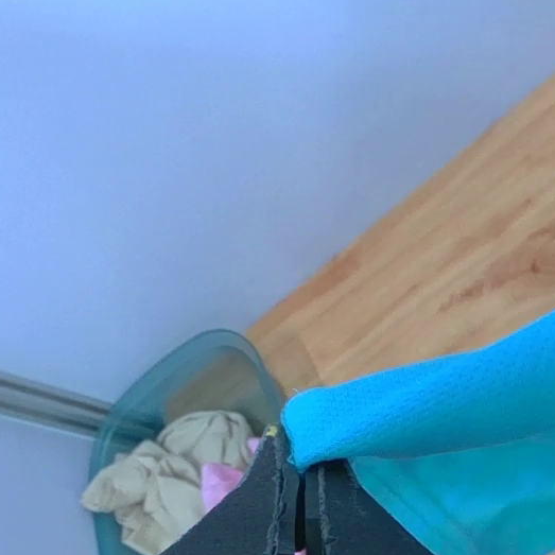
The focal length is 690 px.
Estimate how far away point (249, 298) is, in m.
0.726
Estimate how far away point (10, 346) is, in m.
0.660
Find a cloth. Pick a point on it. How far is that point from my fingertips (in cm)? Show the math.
Where the fingertips would meet: at (303, 441), depth ≈ 14.9 cm
Cloth: at (143, 487), depth ≈ 69.9 cm
Forward = object depth - fingertip depth = 69.9 - 14.9 = 55.0 cm
Right of the fingertips ≈ -16.4 cm
Down from the fingertips ≈ 11.8 cm
Distance = √(forward² + right² + down²) = √(55.0² + (-16.4)² + 11.8²) = 58.6 cm
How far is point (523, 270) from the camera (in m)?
0.585
